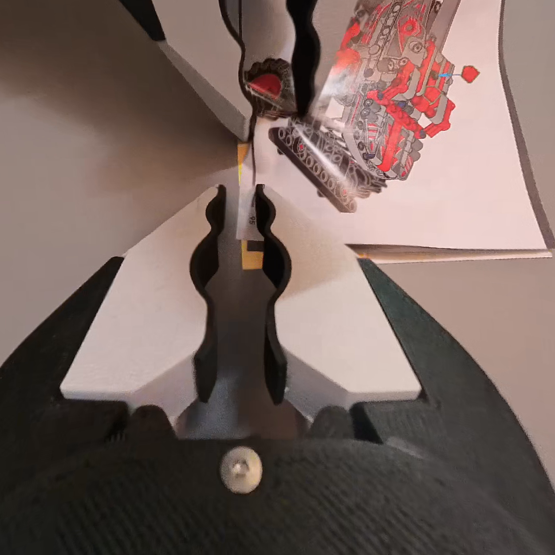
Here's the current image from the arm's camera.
Input: Judging from the image, how far is the surface at 249,506 from the surface at 101,57?
A: 681 mm B: 1298 mm C: 358 mm D: 188 mm
Output: D
Input: Judging from the image, how far is the surface at 312,240 from the surface at 216,277?
A: 59 mm B: 115 mm
Output: A
Input: Judging from the image, how far is the surface at 385,204 from the surface at 509,222?
A: 23 mm B: 51 mm C: 35 mm D: 76 mm
Output: B
Input: How far is the surface at 385,204 from where the picture was taken?
A: 95 mm B: 156 mm
Output: B
Input: What's the range from the camera to the surface at 312,240?
A: 189 mm B: 103 mm
Output: B
Input: Along the viewing direction, how far away is the surface at 101,57?
A: 37 mm B: 151 mm C: 18 mm D: 75 mm
Output: B
Input: How far is the surface at 216,277 from me, looking through this camera?
A: 278 mm B: 519 mm C: 149 mm
Output: C
Input: Order the surface at 249,506 and the surface at 533,366 by distance to the camera: which is closest?
A: the surface at 249,506 B: the surface at 533,366
Output: A
